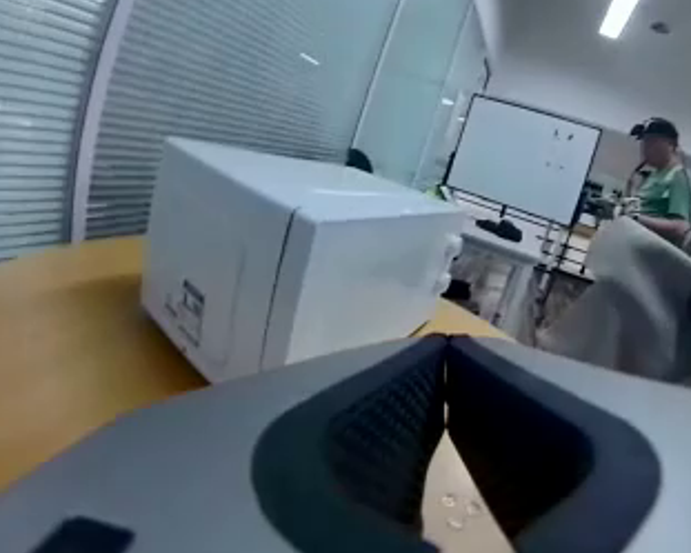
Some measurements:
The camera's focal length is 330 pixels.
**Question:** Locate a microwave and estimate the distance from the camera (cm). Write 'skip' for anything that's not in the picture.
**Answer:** (283, 256), 30.4 centimetres

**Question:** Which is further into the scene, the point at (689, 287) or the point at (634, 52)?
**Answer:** The point at (634, 52)

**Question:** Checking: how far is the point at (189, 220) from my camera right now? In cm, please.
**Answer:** Approximately 38.6 centimetres

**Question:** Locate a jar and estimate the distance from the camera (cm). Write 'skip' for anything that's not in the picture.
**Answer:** skip

